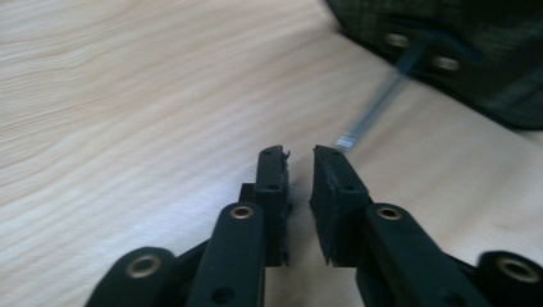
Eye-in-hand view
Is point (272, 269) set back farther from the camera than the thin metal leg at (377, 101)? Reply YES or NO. NO
